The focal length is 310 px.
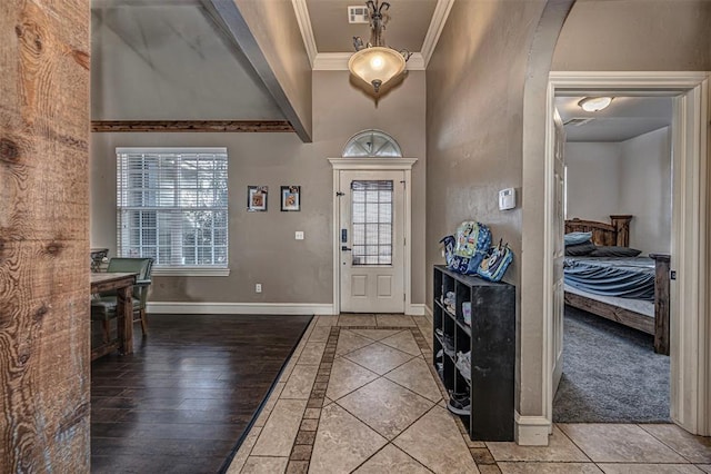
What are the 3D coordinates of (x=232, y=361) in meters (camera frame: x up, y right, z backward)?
(-1.17, -1.16, -2.94)

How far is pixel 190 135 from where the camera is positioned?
4547mm

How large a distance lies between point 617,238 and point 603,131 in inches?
83.8

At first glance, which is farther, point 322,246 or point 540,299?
point 322,246

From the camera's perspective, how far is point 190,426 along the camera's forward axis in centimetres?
200

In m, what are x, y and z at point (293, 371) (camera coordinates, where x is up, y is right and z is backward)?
(-1.17, -0.54, -2.72)

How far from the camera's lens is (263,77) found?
2.41 m

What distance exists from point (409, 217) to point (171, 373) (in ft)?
10.7

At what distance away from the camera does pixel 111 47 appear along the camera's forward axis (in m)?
3.49

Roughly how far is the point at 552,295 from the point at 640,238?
5.95m

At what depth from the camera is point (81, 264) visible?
2.19 ft

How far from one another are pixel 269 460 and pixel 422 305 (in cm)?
306

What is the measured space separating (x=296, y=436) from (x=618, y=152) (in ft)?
26.1

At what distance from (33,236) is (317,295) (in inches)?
158

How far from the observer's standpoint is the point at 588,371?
273cm

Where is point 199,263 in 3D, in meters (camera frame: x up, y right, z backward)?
(-0.39, -2.31, -4.62)

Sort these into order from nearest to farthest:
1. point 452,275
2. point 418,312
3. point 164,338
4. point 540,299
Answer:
1. point 540,299
2. point 452,275
3. point 164,338
4. point 418,312

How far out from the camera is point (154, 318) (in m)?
4.30

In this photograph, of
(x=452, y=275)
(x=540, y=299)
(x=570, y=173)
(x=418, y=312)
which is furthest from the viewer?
(x=570, y=173)

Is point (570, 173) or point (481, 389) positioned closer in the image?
point (481, 389)

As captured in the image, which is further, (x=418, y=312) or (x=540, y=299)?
(x=418, y=312)

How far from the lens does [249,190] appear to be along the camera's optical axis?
4496 millimetres

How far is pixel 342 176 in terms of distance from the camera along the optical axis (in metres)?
4.38
